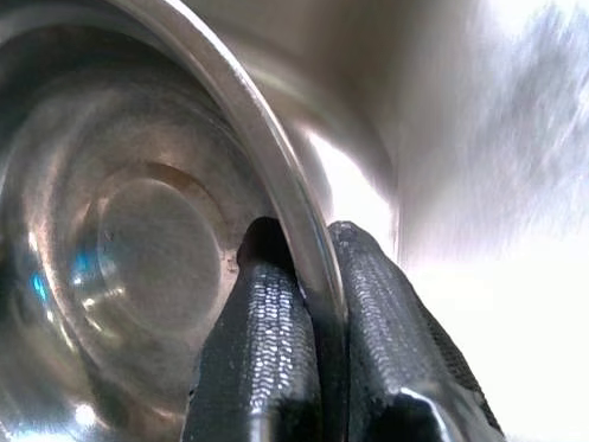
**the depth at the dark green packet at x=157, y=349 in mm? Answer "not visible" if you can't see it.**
not visible

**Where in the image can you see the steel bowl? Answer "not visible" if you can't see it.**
x=100, y=216

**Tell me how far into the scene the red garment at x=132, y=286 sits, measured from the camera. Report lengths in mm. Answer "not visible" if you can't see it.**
not visible

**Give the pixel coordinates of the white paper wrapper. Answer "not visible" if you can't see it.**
not visible

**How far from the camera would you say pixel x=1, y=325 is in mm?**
about 144 mm

